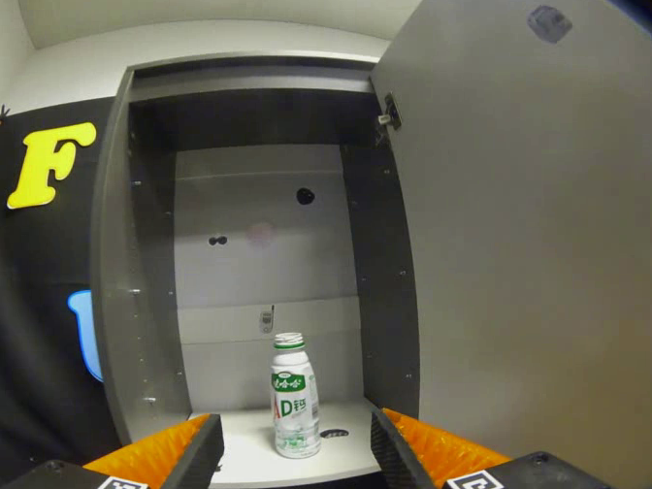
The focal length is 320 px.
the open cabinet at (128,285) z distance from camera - 12.1 in
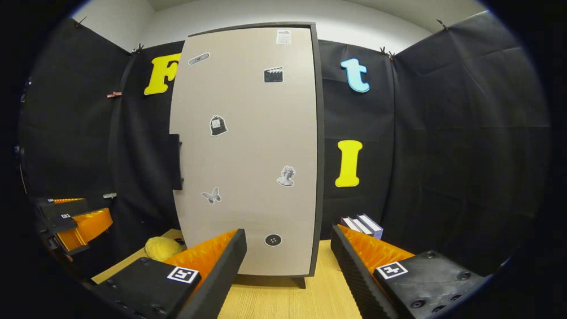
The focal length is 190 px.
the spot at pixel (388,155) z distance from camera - 41.9 in
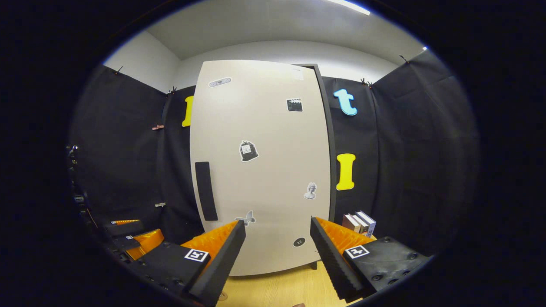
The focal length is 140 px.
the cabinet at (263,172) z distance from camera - 12.9 in
